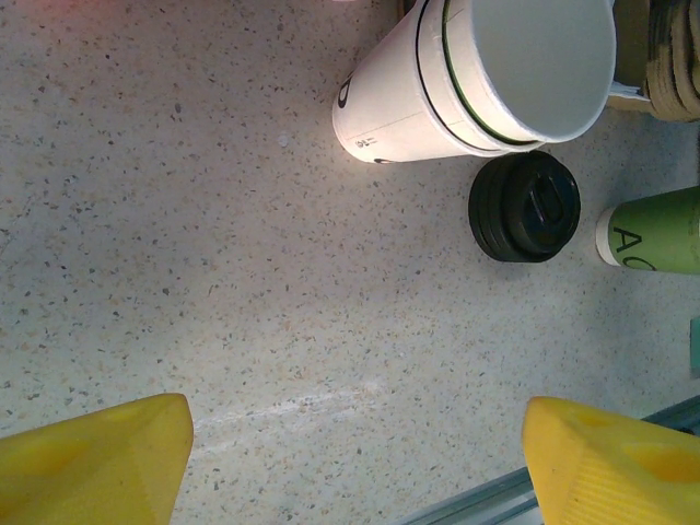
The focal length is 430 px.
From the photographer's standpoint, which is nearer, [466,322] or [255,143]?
[255,143]

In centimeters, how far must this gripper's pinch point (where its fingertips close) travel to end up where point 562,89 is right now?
16.9

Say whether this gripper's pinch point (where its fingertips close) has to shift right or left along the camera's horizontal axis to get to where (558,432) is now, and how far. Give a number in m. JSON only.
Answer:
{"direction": "right", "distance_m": 0.037}

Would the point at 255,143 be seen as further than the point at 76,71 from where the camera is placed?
Yes

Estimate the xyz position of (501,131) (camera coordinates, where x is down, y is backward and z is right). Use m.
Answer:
(-0.054, -0.176, 0.063)

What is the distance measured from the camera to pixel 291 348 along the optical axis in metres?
0.280

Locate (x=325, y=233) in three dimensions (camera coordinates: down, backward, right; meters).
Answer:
(-0.019, -0.288, -0.017)

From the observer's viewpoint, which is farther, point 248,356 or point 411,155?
point 248,356

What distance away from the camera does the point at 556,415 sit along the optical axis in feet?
0.260

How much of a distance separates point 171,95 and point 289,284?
0.131 metres

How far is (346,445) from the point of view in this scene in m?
0.302

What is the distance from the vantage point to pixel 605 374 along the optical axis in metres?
0.440

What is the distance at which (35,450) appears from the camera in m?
0.069

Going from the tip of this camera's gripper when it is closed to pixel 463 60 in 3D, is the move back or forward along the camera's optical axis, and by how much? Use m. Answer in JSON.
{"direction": "forward", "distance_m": 0.068}

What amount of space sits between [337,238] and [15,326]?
185 millimetres

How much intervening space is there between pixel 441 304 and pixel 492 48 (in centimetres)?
21.0

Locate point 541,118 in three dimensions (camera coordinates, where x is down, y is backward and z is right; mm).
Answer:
(-59, -173, 79)

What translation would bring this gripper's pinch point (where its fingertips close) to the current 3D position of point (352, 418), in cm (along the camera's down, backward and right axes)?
(7.7, -21.0, 0.1)

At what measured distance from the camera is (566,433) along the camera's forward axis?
76mm

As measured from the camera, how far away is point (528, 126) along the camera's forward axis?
16.8 cm

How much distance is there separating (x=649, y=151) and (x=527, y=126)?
15.58 inches

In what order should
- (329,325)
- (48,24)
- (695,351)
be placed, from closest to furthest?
(48,24)
(329,325)
(695,351)

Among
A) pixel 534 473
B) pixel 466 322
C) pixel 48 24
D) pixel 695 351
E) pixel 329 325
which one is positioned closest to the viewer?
pixel 534 473

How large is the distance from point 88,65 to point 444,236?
10.02 inches

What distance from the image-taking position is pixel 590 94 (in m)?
0.188

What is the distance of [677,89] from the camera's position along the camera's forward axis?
359mm

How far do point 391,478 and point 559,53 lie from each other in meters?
0.295
